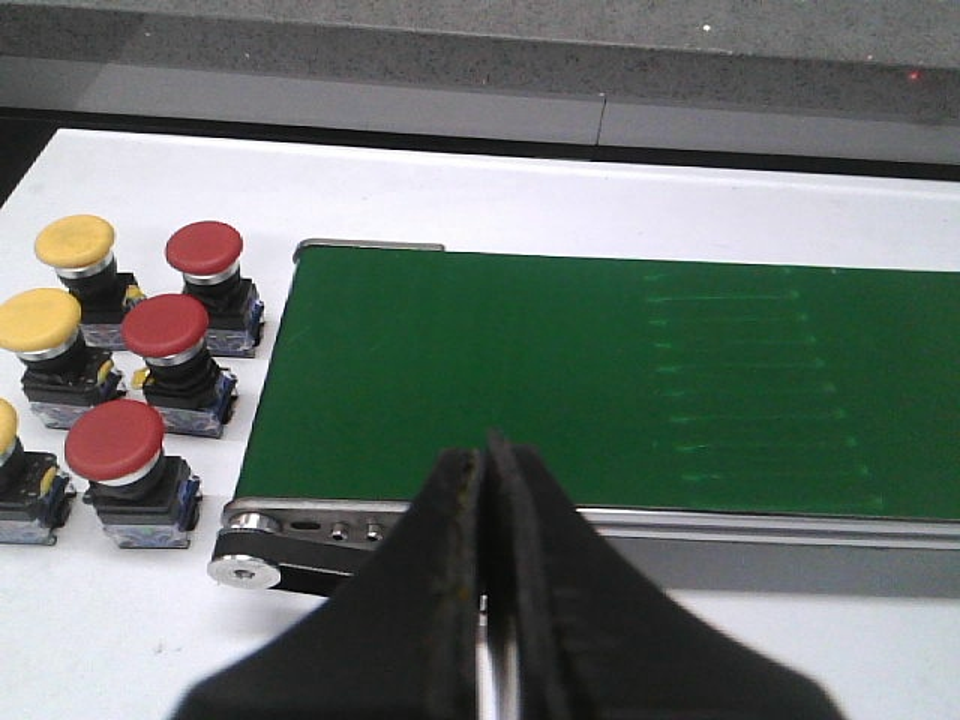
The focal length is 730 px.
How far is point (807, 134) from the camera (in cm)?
55.1
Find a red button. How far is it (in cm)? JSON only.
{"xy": [165, 326], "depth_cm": 33.9}
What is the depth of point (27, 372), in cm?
35.8
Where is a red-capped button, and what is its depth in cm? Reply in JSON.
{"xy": [201, 248], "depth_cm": 37.4}
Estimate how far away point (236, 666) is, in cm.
6.1
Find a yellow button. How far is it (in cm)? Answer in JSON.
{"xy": [78, 240], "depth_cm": 37.3}
